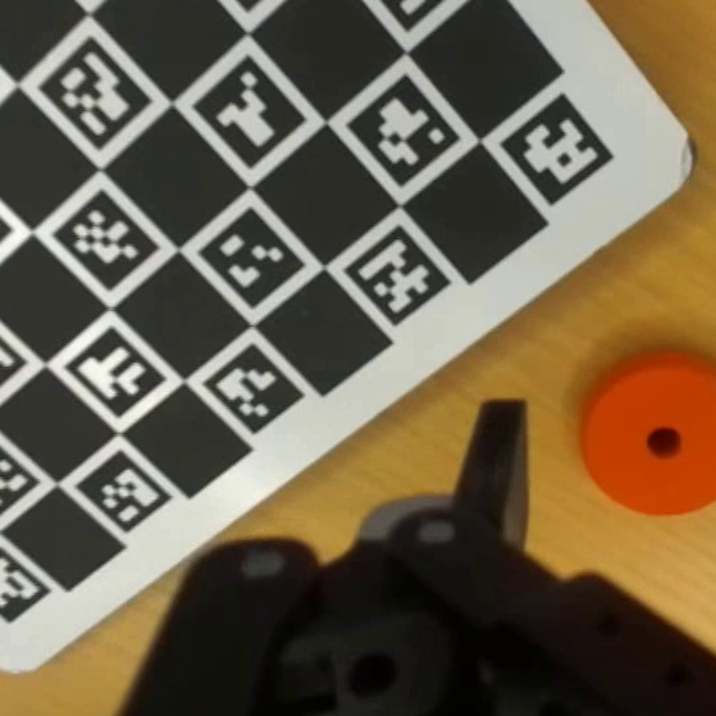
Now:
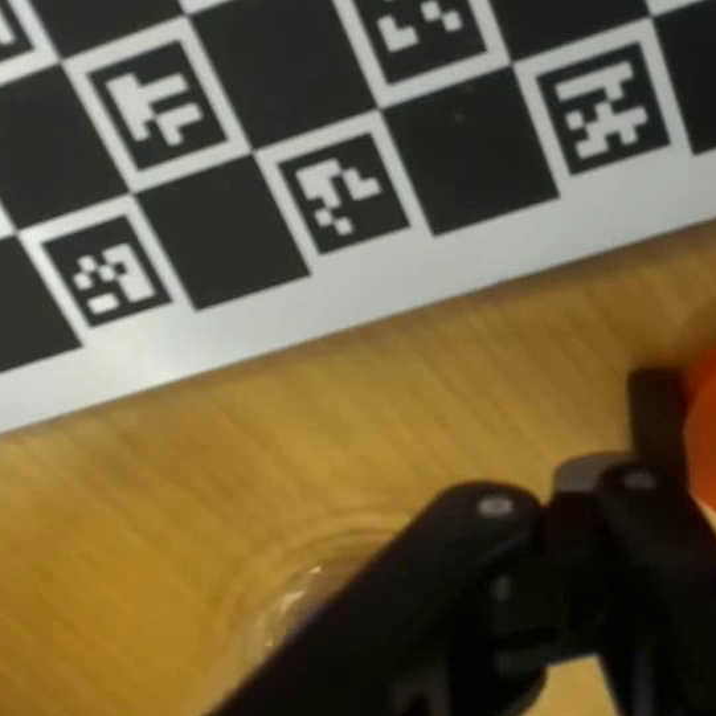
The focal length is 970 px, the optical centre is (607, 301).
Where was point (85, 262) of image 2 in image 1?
[107, 490]
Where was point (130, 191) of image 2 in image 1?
[117, 433]
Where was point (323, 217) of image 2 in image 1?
[246, 409]
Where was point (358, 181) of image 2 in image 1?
[258, 377]
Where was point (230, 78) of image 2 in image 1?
[153, 339]
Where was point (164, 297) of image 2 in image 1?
[165, 496]
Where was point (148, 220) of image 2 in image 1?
[136, 448]
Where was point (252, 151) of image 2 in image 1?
[184, 381]
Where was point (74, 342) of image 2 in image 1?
[119, 545]
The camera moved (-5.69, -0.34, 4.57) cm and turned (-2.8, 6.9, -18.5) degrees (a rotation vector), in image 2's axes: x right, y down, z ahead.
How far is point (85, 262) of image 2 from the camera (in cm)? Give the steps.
In image 1: (107, 490)
Lens distortion: small
With the camera's turn undone = (107, 490) rotated by (2.8, -6.9, 18.5) degrees = (-77, 255)
Shift in x = -77 - 85 = -162 px
Pixels from centre = -77 - 607 = -684 px
Depth = (focal length × move right - pixels from centre × move ahead) / shift = (970 × (-5.69) - (-684) × 4.57) / (-162) = (-5519.3 - (-3125.88)) / (-162) = -2393.42 / (-162) = 14.8 cm
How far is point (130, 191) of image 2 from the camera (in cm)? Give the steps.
In image 1: (117, 433)
Lens distortion: small
With the camera's turn undone = (117, 433) rotated by (2.8, -6.9, 18.5) degrees = (-48, 200)
Shift in x = -48 - 130 = -178 px
Pixels from centre = -48 - 607 = -655 px
Depth = (focal length × move right - pixels from centre × move ahead) / shift = (970 × (-5.69) - (-655) × 4.57) / (-178) = (-5519.3 - (-2993.35)) / (-178) = -2525.95 / (-178) = 14.2 cm
